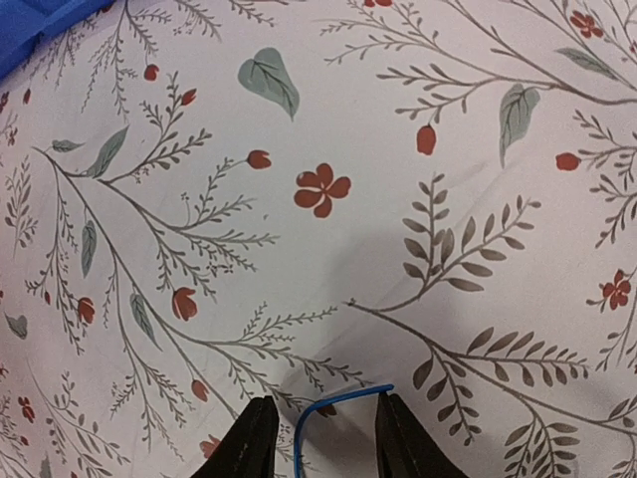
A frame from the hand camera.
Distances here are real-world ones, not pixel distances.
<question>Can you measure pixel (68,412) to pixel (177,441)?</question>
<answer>Straight line: 6.8 centimetres.</answer>
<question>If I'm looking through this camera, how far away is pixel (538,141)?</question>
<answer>Estimated at 9.3 centimetres.</answer>
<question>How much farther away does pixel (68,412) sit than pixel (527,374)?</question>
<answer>Pixel (68,412) is farther by 2.9 centimetres.</answer>
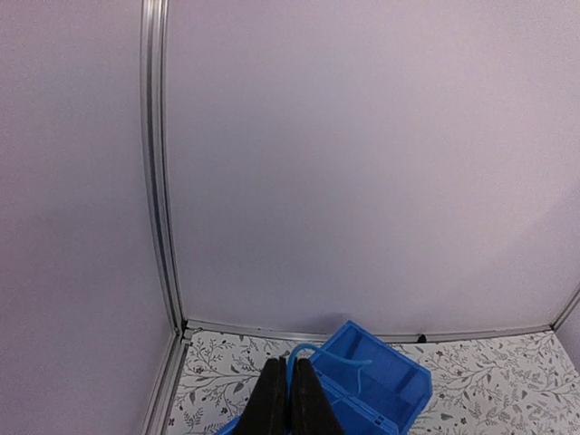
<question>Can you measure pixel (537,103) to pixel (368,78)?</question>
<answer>Straight line: 34.5 centimetres.</answer>
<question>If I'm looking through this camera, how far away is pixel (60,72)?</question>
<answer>Estimated at 22.6 centimetres.</answer>
